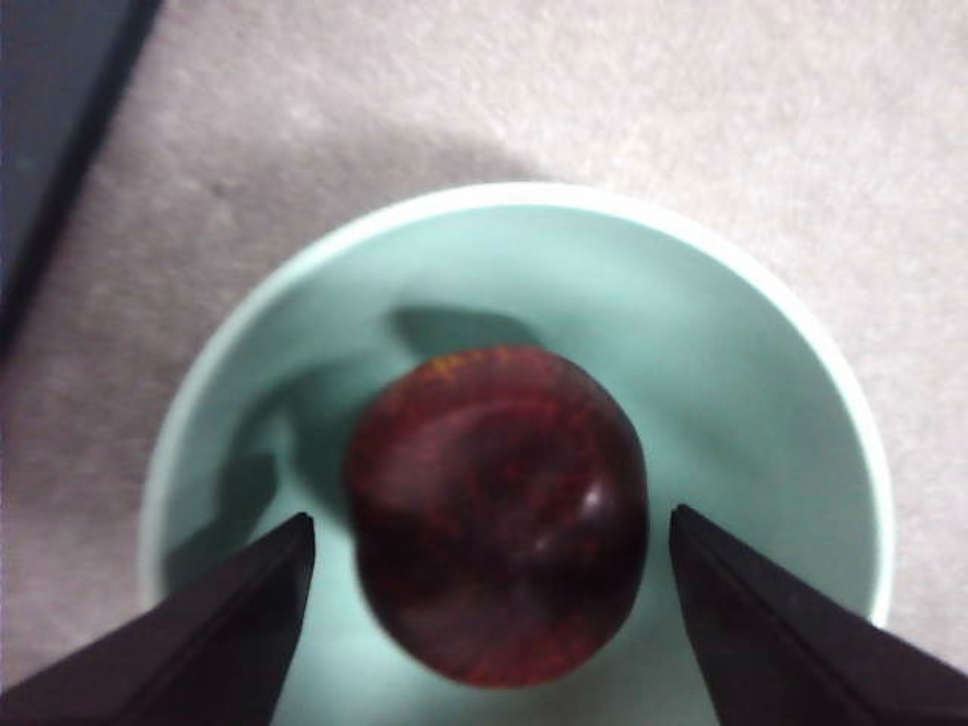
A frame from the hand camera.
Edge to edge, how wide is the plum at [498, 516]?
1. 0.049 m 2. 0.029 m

1

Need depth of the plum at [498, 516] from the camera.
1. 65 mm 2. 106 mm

2

